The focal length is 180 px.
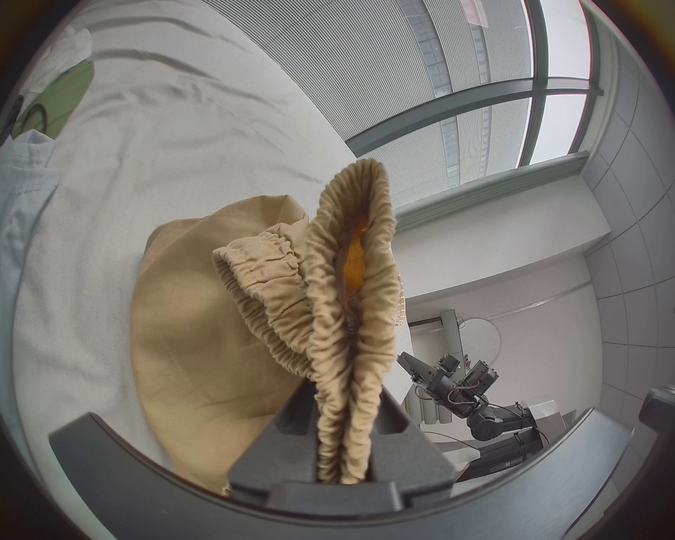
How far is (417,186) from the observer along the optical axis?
1.51 m

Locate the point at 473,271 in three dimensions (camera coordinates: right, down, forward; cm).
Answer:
(136.7, 0.4, 157.8)

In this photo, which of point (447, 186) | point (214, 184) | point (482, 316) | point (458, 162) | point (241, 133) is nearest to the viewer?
point (214, 184)

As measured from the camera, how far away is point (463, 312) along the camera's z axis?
6.628ft

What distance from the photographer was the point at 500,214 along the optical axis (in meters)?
1.46

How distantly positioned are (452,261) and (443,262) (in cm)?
10.4

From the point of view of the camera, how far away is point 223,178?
232mm

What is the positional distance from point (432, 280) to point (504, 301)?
1.14 metres

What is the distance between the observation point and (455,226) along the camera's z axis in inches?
66.63

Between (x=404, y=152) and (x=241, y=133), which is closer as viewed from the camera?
(x=241, y=133)

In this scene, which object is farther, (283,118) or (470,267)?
(470,267)

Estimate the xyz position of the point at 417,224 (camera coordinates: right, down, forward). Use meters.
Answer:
(0.858, -0.510, 1.845)

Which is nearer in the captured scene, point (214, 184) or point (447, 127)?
point (214, 184)

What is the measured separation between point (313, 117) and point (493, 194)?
1847 mm

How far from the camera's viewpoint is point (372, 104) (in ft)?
2.92

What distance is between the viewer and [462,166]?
1279mm

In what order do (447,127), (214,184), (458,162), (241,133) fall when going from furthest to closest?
(458,162) → (447,127) → (241,133) → (214,184)

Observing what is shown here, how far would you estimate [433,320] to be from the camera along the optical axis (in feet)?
6.96

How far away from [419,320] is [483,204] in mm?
1617

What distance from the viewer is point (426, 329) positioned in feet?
7.34

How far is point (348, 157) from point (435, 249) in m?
1.35

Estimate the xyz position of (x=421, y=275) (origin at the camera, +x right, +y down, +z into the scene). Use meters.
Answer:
(0.892, 0.042, 1.834)

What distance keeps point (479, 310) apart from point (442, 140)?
1.99 m
